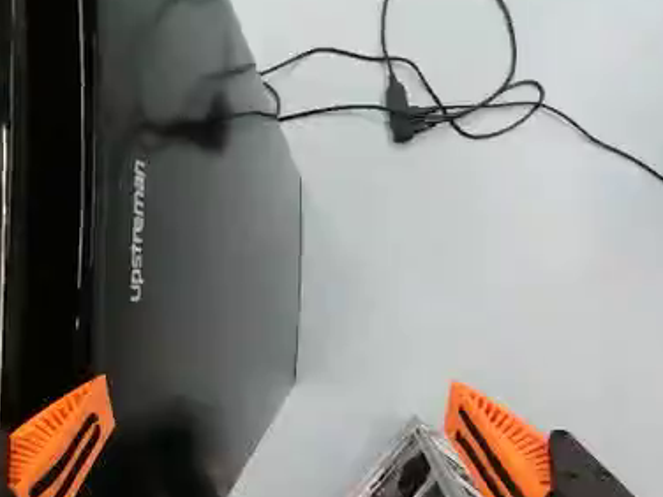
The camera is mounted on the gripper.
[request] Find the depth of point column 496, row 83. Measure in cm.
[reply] About 98.6 cm
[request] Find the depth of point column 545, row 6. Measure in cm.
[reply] About 100.1 cm
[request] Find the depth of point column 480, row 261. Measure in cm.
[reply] About 94.1 cm
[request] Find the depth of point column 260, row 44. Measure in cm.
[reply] About 102.5 cm
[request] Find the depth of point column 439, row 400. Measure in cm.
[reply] About 90.2 cm
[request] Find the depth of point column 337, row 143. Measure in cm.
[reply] About 98.4 cm
